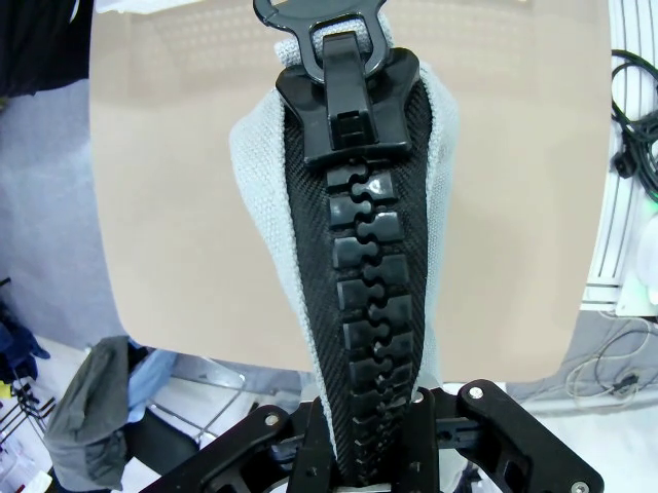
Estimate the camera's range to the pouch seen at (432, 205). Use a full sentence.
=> Relative to the camera, the pouch seen at (432, 205) sits at a depth of 8.2cm.
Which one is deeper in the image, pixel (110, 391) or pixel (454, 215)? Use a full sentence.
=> Comparing how far pixel (454, 215) and pixel (110, 391) are from the camera, the farther is pixel (110, 391).
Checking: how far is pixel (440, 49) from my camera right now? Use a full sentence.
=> The depth of pixel (440, 49) is 30.3cm.
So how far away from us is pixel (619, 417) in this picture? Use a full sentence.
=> Pixel (619, 417) is at a depth of 128.3cm.
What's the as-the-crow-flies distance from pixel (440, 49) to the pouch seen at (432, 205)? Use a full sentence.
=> The segment joining pixel (440, 49) and the pouch seen at (432, 205) has a length of 29.5cm.
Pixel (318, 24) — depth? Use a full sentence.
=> Looking through the camera, pixel (318, 24) is about 9.0cm away.
